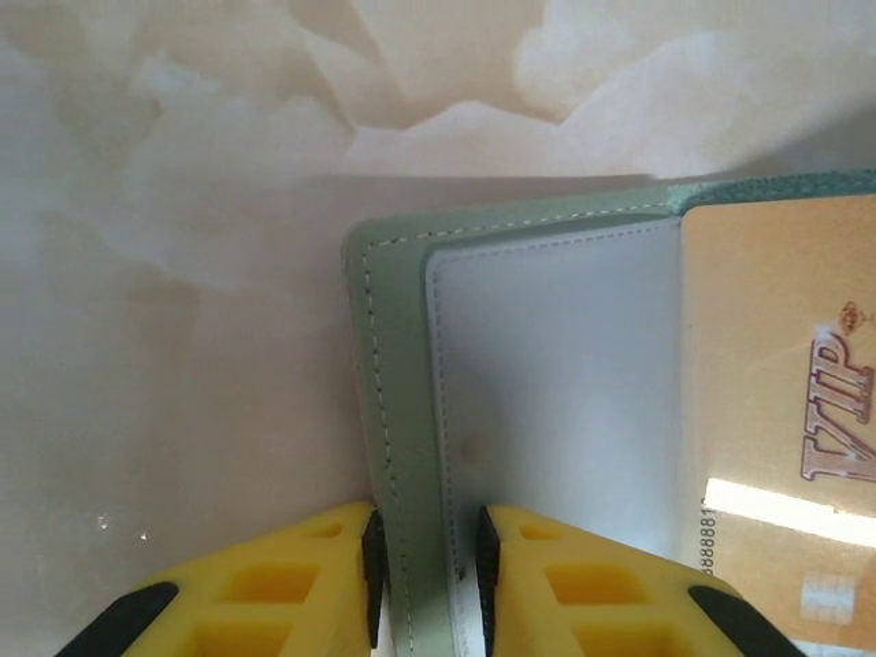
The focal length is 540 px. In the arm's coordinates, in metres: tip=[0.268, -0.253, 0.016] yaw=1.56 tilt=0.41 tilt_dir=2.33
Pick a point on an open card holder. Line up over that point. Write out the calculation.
Open card holder: pixel (546, 383)
Spot straight below the gripper: (432, 528)
Error right in the picture ≈ 0.021 m
Error up in the picture ≈ 0.024 m
Picture right, in the arm's axes = (cos(yaw), sin(yaw)) = (cos(1.56), sin(1.56)) = (0.011, 1.000)
Picture up, in the arm's axes = (-sin(yaw), cos(yaw)) = (-1.000, 0.011)
Move = error right × picture right + error up × picture up = 0.021 × (0.011, 1.000) + 0.024 × (-1.000, 0.011) = (-0.024, 0.021) m
New position = tip + move = (0.268, -0.253) + (-0.024, 0.021) = (0.244, -0.232) m
Distance to move = √((-0.024)² + 0.021²) = 0.032 m
Lined up already (within 0.02 m)? 0.032 ≥ 0.02, so no
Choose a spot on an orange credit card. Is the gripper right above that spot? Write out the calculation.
Orange credit card: pixel (780, 368)
Spot straight below the gripper: (432, 528)
Error right in the picture ≈ 0.062 m
Error up in the picture ≈ 0.028 m
Picture right, in the arm's axes = (cos(yaw), sin(yaw)) = (cos(1.56), sin(1.56)) = (0.011, 1.000)
Picture up, in the arm's axes = (-sin(yaw), cos(yaw)) = (-1.000, 0.011)
Move = error right × picture right + error up × picture up = 0.062 × (0.011, 1.000) + 0.028 × (-1.000, 0.011) = (-0.027, 0.062) m
New position = tip + move = (0.268, -0.253) + (-0.027, 0.062) = (0.241, -0.191) m
Distance to move = √((-0.027)² + 0.062²) = 0.068 m
Lined up (within 0.02 m)? 0.068 ≥ 0.02, so no
